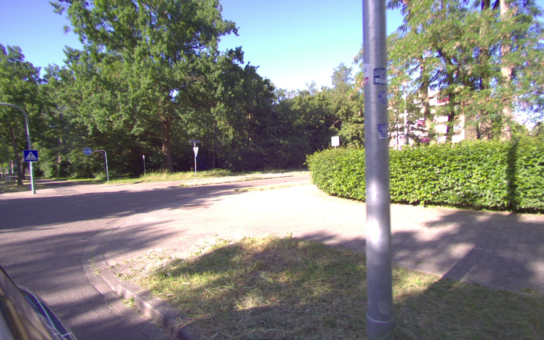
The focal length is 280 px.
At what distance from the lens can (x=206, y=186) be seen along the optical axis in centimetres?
2003

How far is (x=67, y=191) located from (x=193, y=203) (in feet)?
50.7

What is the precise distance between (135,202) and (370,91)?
1247cm

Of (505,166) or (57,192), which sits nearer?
(505,166)

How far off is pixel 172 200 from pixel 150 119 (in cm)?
1793

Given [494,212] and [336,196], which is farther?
[336,196]

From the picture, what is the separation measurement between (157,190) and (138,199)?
5.10 m

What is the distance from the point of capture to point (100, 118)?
72.8ft

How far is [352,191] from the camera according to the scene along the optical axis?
828cm

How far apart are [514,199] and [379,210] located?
101 inches

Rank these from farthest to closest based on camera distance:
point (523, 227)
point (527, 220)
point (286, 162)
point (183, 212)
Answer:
1. point (286, 162)
2. point (183, 212)
3. point (527, 220)
4. point (523, 227)

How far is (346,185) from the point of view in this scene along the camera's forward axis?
8.44 metres

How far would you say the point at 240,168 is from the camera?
36831 millimetres

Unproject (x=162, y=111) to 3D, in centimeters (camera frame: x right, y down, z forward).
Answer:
(-1117, -588, 2991)

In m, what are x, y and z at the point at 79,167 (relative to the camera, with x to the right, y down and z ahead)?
(-25.70, -0.19, 38.62)

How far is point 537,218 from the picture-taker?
5199 mm

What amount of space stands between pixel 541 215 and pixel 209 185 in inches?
738

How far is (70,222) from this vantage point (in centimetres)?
817

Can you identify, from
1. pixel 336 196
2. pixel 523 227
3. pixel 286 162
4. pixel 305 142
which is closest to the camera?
pixel 523 227

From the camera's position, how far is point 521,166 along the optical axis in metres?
5.43

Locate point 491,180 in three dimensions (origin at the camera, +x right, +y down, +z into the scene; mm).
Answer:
(4650, 242, 5876)

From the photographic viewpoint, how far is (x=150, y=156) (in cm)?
3701

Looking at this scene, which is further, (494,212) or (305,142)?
(305,142)
